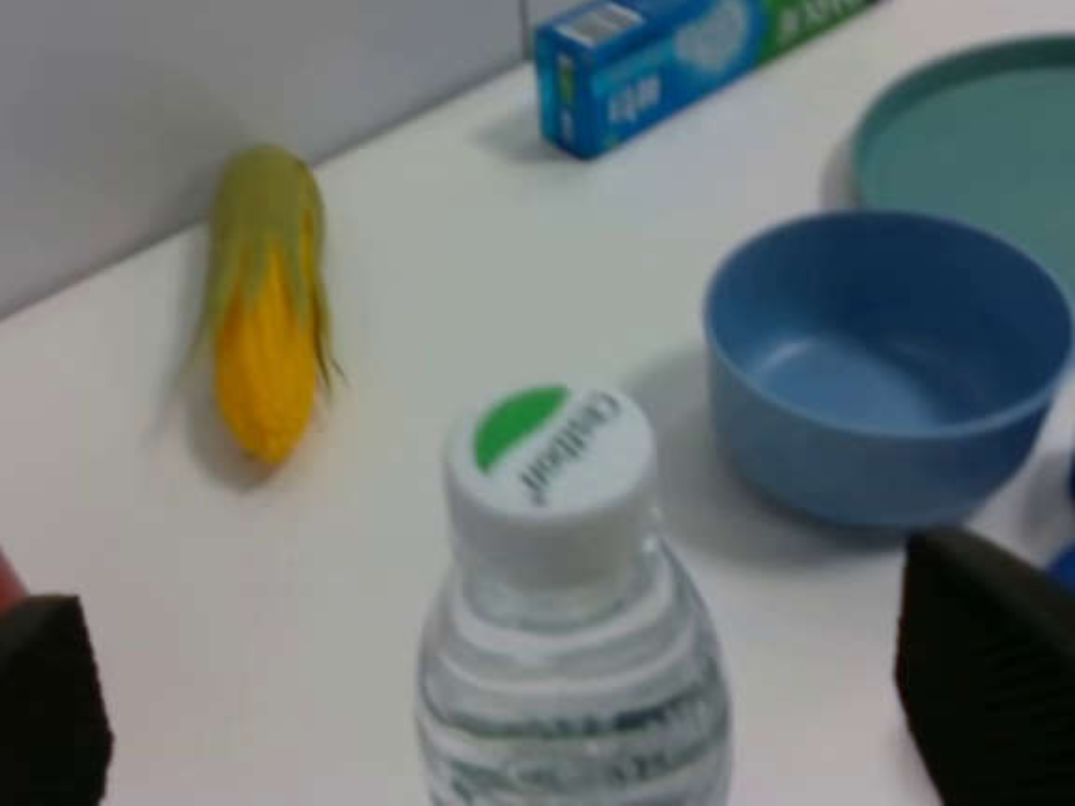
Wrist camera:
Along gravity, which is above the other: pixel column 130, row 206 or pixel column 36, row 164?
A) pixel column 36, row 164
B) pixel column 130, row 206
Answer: A)
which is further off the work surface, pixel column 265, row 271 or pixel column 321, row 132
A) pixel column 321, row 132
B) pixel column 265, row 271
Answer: B)
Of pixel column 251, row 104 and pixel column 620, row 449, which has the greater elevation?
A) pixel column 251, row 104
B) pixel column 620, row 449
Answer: B)
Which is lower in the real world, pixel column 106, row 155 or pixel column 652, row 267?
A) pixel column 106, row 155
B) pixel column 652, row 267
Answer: B)
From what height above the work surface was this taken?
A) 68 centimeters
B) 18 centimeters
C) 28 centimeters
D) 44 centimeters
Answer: C)
